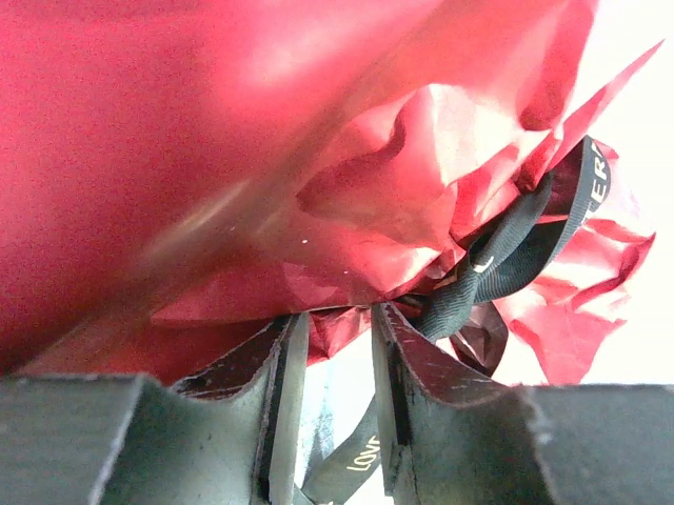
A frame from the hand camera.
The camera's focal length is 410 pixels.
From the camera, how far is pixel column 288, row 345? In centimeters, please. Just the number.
10.4
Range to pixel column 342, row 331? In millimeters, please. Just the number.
149
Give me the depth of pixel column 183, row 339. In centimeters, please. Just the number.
12.0
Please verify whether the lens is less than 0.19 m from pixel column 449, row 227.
Yes
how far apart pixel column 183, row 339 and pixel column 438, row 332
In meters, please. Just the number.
0.078
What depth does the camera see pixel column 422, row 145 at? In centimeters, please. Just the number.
10.9
